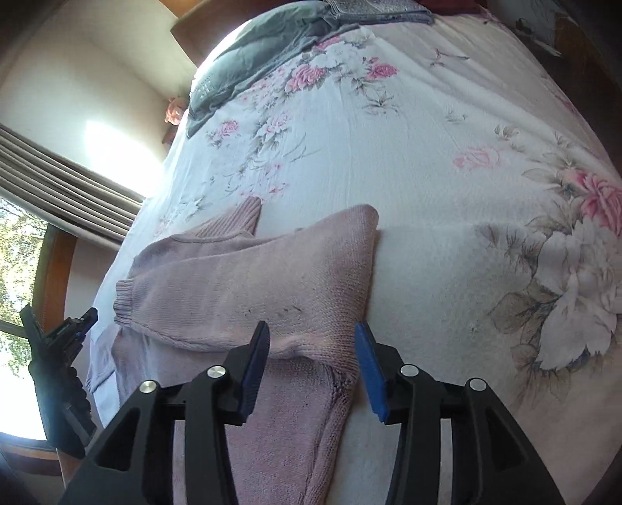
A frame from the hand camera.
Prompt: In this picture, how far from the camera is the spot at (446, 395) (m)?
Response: 0.065 m

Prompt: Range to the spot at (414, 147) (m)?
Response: 0.322 m

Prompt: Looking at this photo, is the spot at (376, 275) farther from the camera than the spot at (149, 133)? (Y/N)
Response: N

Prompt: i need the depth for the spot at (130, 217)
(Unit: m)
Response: 1.037 m

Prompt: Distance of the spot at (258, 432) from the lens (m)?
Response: 0.147 m

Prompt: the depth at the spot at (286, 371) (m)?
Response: 0.161 m

